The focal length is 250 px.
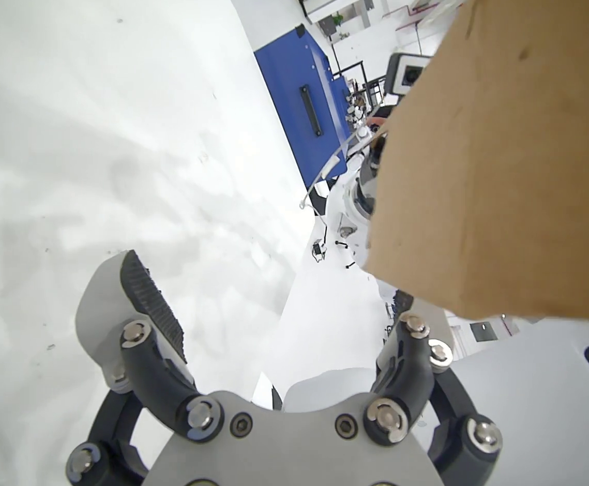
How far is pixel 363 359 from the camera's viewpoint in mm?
3844

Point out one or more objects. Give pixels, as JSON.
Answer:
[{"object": "carton", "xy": [502, 170]}]

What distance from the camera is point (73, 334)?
159 mm

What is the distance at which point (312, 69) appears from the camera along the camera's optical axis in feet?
2.225

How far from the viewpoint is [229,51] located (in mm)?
488

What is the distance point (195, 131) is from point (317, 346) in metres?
2.383

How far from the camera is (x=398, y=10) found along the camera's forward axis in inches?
221.15

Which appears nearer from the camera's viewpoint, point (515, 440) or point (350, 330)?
point (515, 440)

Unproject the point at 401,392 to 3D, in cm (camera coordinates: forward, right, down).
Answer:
(6.6, 3.0, 4.2)

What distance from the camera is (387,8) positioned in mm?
5591

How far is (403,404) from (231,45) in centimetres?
64.6

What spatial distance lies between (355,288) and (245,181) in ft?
13.774

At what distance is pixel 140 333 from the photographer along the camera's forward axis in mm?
73

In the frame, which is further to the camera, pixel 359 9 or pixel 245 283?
pixel 359 9

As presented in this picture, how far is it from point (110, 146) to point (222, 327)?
0.722ft

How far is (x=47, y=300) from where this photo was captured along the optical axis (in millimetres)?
150

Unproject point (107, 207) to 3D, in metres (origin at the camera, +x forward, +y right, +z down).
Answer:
(0.204, -0.159, -0.030)

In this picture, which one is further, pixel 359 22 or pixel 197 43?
pixel 359 22
